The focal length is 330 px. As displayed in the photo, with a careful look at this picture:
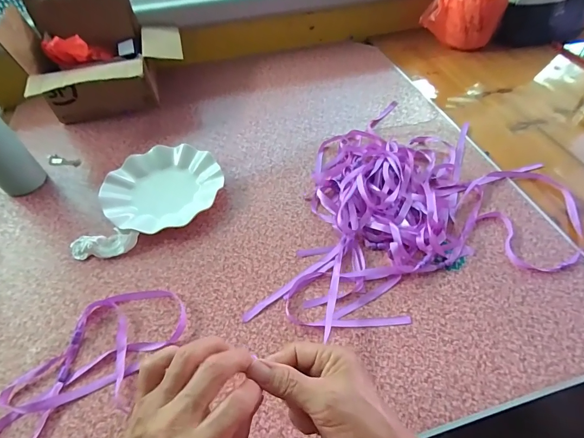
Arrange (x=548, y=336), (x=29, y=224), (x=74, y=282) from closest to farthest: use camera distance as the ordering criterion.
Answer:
(x=548, y=336)
(x=74, y=282)
(x=29, y=224)

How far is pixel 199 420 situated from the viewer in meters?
0.222

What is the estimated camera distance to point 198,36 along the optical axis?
2.484 ft

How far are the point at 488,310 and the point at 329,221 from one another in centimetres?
23.3

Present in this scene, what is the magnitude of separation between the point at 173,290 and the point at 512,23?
0.952 metres

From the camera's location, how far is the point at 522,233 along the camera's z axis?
1.591 ft

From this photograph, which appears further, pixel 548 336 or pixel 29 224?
pixel 29 224

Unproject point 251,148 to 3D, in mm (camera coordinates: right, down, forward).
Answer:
(-75, -130, 607)

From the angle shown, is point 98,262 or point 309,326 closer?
point 309,326

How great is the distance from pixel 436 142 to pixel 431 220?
20.9 centimetres

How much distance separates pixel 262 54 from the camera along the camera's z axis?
836 millimetres

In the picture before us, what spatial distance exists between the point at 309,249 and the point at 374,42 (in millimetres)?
675

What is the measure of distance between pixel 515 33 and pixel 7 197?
1.122 metres

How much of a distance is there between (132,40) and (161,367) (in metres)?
0.686

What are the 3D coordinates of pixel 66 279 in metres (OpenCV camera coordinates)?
(-0.310, 0.083, 0.453)

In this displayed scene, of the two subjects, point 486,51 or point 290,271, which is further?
point 486,51

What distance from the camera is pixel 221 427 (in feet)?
0.715

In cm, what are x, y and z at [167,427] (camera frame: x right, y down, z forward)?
(-8.1, 13.6, 21.6)

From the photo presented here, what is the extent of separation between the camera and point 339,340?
0.392 metres

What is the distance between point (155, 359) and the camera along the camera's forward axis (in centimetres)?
24.8

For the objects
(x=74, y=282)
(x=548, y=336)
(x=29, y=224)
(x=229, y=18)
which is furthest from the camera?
(x=229, y=18)

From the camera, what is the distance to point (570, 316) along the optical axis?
0.404 m

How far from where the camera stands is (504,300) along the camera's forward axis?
0.418m
